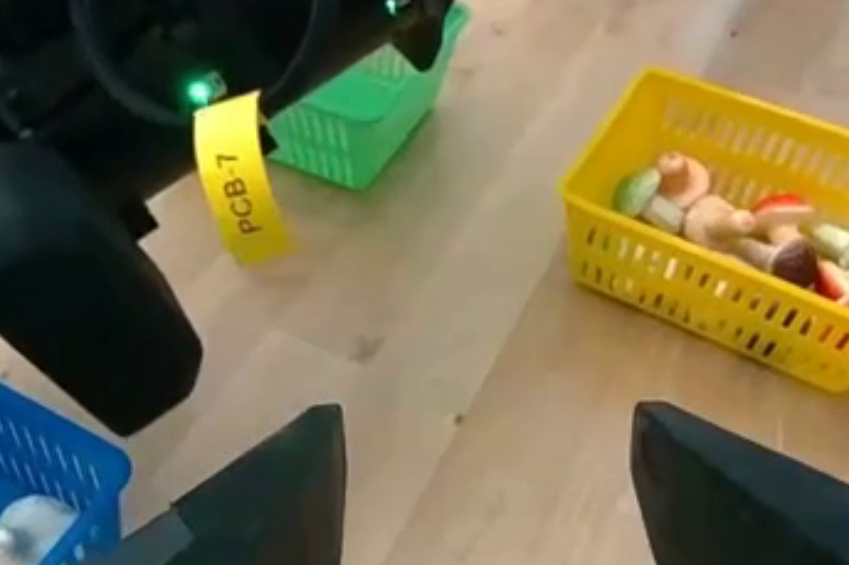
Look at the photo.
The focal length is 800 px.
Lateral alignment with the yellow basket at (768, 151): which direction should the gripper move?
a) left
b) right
b
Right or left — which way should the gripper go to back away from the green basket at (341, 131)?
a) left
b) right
b
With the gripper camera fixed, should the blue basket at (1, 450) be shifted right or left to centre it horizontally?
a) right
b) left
a
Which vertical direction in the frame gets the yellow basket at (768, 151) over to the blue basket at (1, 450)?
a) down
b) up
a
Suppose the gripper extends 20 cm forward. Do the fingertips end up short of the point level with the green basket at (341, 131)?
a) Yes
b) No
a
